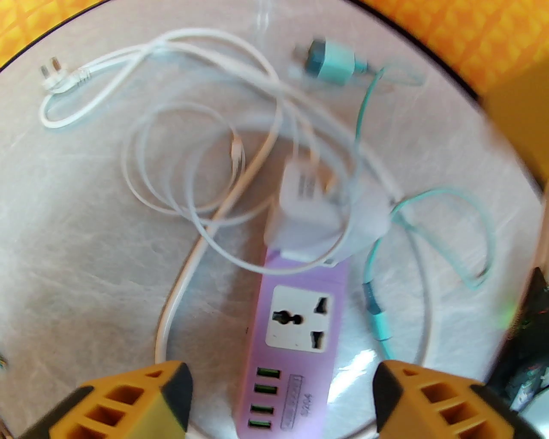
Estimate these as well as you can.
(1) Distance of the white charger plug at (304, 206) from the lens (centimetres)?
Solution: Around 11 centimetres.
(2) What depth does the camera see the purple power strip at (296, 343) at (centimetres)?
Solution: 14 centimetres.
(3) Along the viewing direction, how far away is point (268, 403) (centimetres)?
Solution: The camera is 13 centimetres from point (268, 403).
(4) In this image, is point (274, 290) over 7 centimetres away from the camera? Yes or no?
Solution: yes
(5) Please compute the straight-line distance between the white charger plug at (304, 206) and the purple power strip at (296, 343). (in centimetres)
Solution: Around 8 centimetres, point to point.
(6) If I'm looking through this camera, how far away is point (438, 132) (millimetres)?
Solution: Approximately 263 millimetres.
